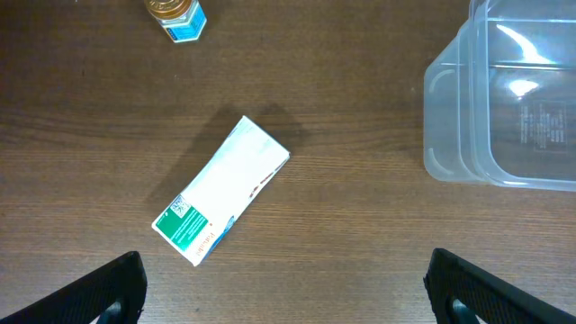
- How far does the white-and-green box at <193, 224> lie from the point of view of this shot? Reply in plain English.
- The camera is separated from the white-and-green box at <193, 224> by 231 millimetres.
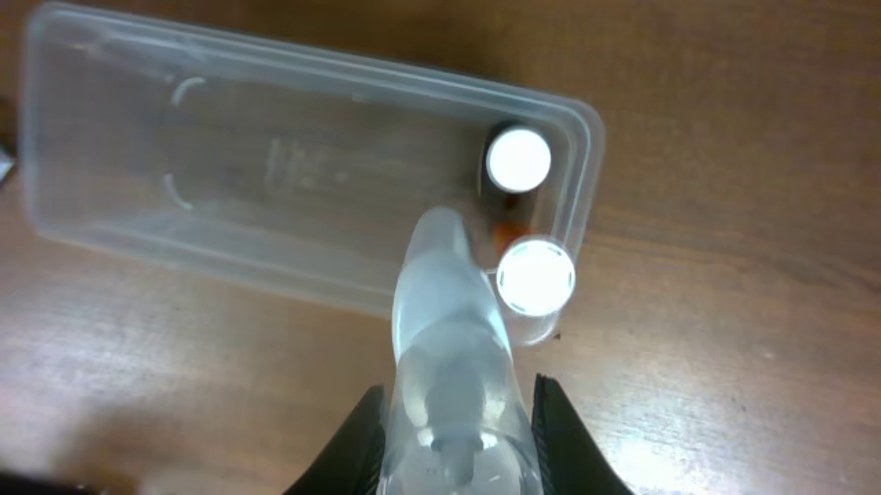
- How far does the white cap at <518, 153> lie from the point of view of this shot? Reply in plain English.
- The camera is separated from the white cap at <518, 153> by 215 millimetres.
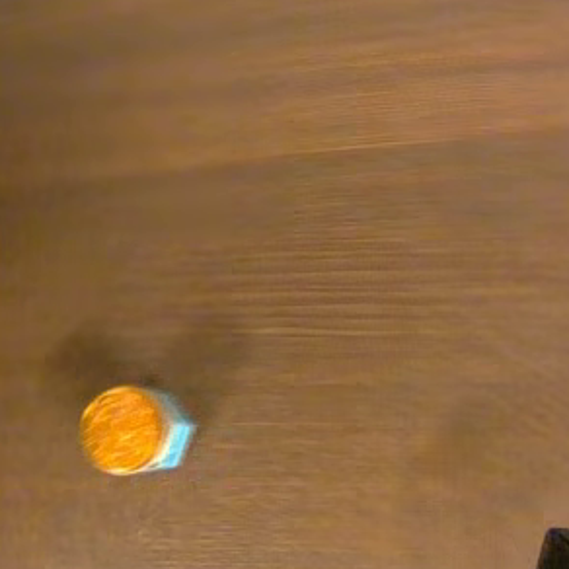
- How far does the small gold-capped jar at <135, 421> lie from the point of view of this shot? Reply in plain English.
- The camera is separated from the small gold-capped jar at <135, 421> by 304 millimetres.
